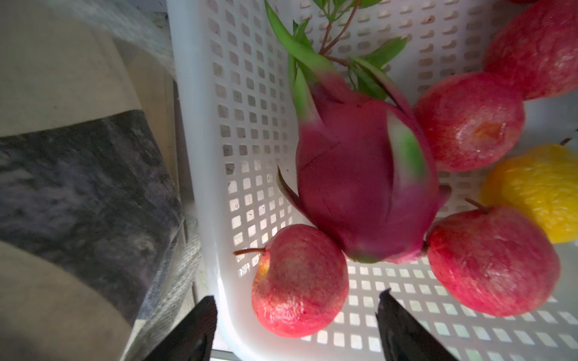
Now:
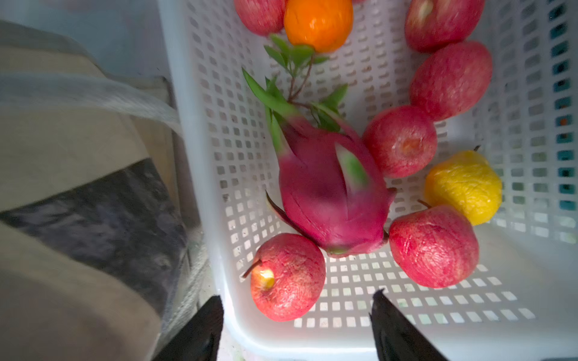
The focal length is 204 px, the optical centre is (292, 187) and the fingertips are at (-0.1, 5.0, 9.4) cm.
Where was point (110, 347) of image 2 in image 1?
out of view
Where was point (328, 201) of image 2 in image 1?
[362, 191]
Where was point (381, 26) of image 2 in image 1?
out of view
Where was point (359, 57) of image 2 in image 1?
[419, 2]
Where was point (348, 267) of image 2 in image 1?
[370, 270]
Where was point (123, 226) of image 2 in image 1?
[95, 193]
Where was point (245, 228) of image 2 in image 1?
[251, 210]
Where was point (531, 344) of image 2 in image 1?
out of view
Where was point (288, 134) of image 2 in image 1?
[316, 95]
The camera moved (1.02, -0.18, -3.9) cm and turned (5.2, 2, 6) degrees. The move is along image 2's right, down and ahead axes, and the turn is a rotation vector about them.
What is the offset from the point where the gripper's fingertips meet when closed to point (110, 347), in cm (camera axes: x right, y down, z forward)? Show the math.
Match in image 1: out of view, so can't triangulate
Estimated depth ≈ 9.2 cm
Right of the camera ≈ -8.3 cm
Down from the camera ≈ 6.7 cm
Offset = (right, down, depth) - fingertips = (-8.3, 6.7, 9.2) - (-0.1, 5.0, 9.4) = (-8.2, 1.7, -0.2) cm
If I closed now, would that point be between the fingertips? no
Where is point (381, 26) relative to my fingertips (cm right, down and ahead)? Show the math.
Match in image 1: out of view, so can't triangulate
Estimated depth ≈ 20.5 cm
Right of the camera ≈ 8.9 cm
Down from the camera ≈ -15.3 cm
Offset = (right, down, depth) - fingertips = (8.9, -15.3, 20.5) - (-0.1, 5.0, 9.4) = (9.0, -20.3, 11.1) cm
If I closed now, would that point be between the fingertips? no
